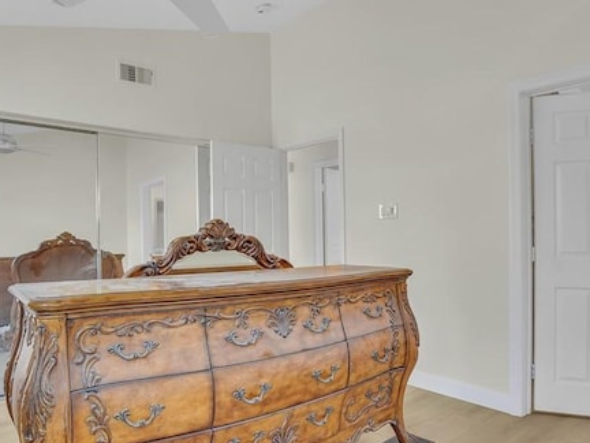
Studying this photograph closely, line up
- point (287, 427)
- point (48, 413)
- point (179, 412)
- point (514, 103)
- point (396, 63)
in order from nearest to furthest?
point (48, 413), point (179, 412), point (287, 427), point (514, 103), point (396, 63)

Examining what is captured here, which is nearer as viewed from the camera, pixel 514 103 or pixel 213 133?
pixel 514 103

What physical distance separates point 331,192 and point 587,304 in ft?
11.7

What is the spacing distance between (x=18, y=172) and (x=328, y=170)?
3874 millimetres

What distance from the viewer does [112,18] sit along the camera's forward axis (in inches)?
138

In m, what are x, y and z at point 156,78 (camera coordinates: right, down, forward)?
(-1.23, -1.26, 3.98)

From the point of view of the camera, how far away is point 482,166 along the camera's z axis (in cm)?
326

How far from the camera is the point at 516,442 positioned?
2.62 meters

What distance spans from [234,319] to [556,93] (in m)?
2.71

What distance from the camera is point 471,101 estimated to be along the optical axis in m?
3.33

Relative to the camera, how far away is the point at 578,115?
305 centimetres

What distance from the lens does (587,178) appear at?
119 inches

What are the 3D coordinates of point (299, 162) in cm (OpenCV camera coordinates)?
(5, -79, 620)

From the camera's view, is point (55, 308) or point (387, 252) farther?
point (387, 252)

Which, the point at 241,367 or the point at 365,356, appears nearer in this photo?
the point at 241,367

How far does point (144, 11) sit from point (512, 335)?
3534 mm

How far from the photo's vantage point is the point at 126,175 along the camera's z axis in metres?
3.81

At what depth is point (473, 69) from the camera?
3330 mm

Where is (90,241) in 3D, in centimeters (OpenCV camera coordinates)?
(-167, 16, 359)

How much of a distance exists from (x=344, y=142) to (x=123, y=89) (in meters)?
1.95

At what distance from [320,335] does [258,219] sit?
2.79m

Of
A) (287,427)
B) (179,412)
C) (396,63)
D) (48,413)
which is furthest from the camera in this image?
(396,63)

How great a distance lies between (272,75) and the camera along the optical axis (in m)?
4.86
